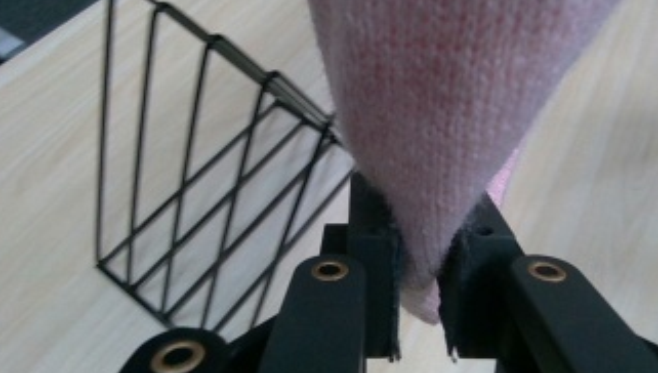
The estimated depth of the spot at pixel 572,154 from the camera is 382 mm.
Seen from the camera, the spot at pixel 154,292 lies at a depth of 323 mm.
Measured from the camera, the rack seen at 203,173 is 368 mm away.
